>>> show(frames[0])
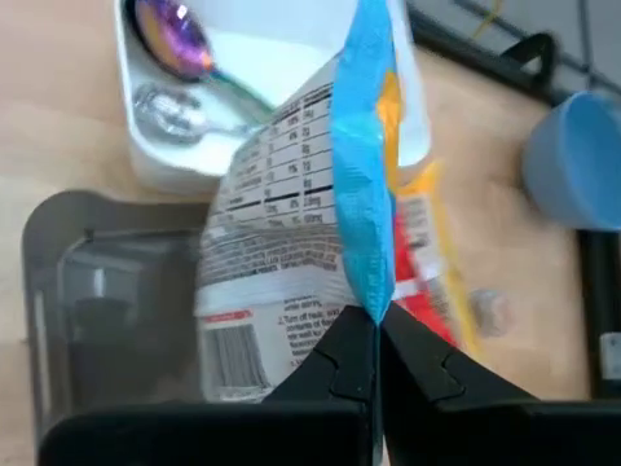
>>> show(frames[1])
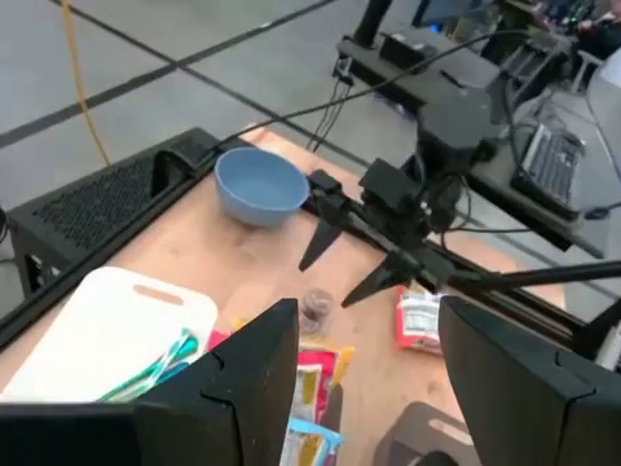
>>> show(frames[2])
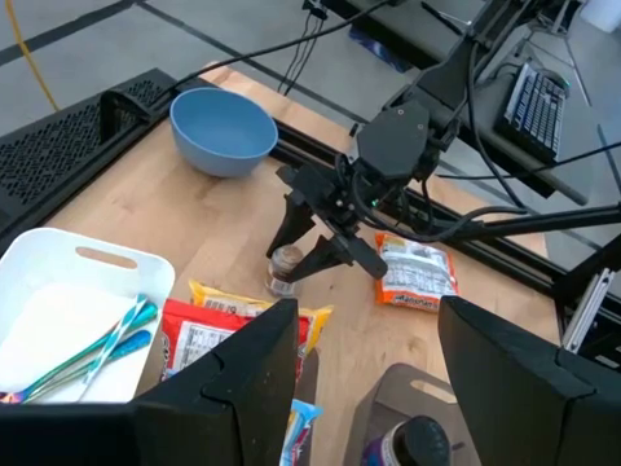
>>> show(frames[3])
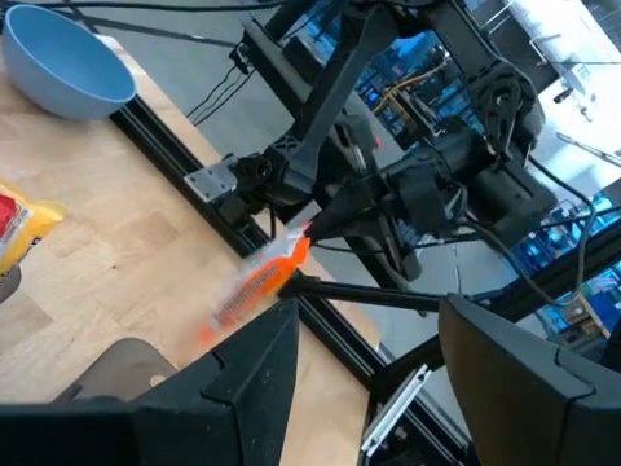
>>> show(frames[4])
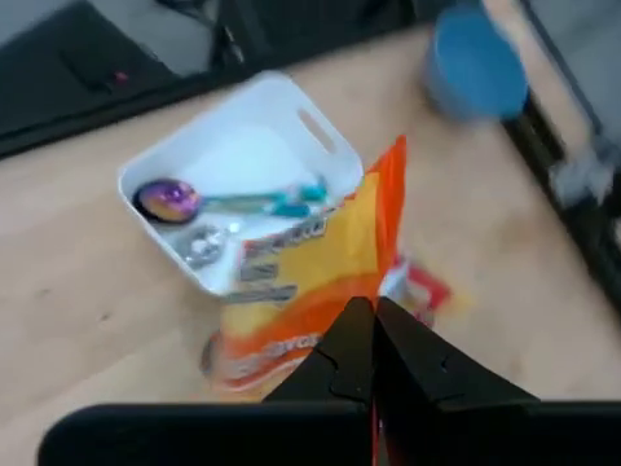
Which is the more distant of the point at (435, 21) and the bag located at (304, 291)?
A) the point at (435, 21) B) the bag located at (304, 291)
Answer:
A) the point at (435, 21)
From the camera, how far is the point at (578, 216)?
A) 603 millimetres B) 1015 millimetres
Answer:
A) 603 millimetres
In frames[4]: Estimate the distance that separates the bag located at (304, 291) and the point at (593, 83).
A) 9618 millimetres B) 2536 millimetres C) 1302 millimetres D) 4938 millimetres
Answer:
B) 2536 millimetres
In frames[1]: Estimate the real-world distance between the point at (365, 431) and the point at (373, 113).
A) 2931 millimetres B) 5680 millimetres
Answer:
A) 2931 millimetres
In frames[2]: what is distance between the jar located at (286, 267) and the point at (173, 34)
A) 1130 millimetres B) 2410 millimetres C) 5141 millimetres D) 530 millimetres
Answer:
B) 2410 millimetres
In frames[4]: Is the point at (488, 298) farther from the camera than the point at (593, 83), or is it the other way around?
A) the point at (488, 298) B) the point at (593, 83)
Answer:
B) the point at (593, 83)
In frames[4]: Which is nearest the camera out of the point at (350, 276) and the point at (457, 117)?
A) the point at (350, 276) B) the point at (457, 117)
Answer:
A) the point at (350, 276)
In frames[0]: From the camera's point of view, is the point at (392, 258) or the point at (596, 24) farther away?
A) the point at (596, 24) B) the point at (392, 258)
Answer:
A) the point at (596, 24)
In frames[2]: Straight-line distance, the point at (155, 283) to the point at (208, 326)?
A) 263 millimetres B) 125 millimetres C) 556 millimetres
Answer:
B) 125 millimetres
